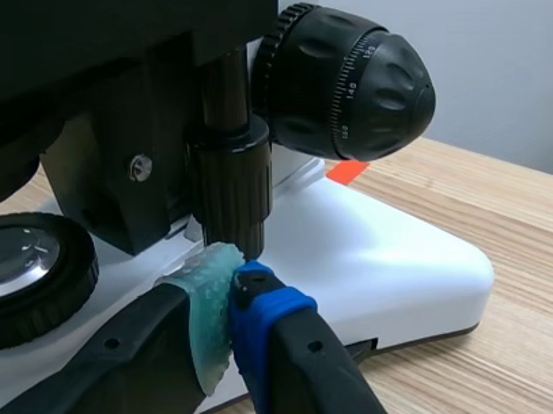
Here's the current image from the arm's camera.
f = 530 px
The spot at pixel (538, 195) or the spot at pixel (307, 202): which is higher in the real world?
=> spot at pixel (307, 202)
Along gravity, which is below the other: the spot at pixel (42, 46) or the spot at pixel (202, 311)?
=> spot at pixel (202, 311)
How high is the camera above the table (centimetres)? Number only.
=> 20
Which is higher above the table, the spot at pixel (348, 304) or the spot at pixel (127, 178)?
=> spot at pixel (127, 178)
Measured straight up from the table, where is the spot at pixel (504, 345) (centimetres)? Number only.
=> 0
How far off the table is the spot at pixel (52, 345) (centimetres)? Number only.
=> 7
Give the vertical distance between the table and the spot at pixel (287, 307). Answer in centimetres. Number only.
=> 13
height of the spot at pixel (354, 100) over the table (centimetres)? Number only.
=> 13
